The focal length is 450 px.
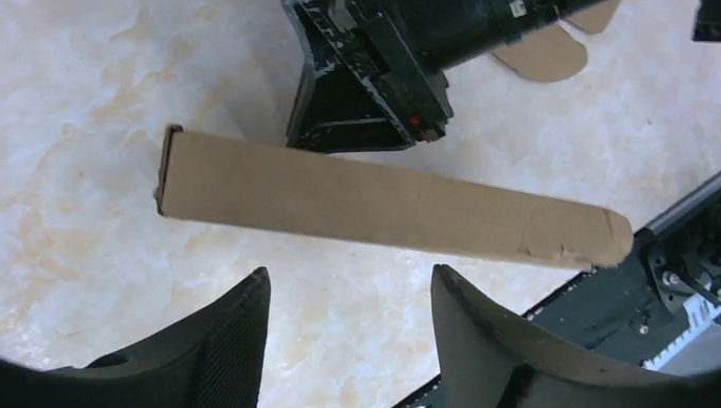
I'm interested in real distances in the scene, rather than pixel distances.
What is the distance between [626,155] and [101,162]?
0.413 m

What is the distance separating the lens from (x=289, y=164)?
0.533ft

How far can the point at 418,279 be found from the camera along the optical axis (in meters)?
0.337

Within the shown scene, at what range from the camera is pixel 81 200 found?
0.257 m

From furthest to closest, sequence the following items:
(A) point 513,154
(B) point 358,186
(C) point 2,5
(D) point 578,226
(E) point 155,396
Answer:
(A) point 513,154, (C) point 2,5, (D) point 578,226, (B) point 358,186, (E) point 155,396

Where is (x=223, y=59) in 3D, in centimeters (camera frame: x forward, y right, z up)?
(28.1, -8.5, 9.0)

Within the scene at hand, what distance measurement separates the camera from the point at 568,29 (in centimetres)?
37.5

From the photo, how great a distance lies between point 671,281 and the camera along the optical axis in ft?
1.363

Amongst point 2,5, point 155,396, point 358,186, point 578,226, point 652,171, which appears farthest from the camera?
point 652,171

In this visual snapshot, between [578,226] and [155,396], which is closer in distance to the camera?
[155,396]

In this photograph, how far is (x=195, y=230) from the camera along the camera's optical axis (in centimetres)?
28.0

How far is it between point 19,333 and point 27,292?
0.078ft

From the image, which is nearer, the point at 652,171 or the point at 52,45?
the point at 52,45

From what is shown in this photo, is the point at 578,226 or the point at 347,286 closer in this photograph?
the point at 578,226

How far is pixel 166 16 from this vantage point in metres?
0.269

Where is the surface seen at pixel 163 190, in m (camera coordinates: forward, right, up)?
(0.150, -0.066, 0.005)

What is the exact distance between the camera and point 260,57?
28.9 cm

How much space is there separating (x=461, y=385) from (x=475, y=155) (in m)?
0.265

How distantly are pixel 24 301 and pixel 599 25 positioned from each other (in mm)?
458

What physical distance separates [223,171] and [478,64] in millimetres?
253

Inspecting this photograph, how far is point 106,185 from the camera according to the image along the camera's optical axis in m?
0.262

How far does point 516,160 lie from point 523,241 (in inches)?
7.31

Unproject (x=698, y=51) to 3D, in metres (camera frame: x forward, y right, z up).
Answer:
(0.430, 0.317, 0.143)
